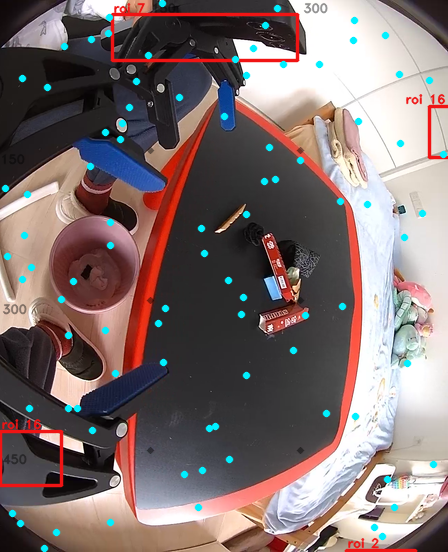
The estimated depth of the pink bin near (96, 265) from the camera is 53.2 cm.
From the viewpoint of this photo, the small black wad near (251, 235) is 25.3 cm away.
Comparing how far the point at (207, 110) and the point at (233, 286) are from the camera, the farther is the point at (207, 110).
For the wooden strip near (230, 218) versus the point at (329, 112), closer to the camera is the wooden strip near (230, 218).
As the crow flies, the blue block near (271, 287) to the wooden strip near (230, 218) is 10.2 cm.
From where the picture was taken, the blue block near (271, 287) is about 27.0 cm away.
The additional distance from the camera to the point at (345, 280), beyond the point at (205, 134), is 16.9 cm.
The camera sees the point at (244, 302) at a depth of 24.9 cm.
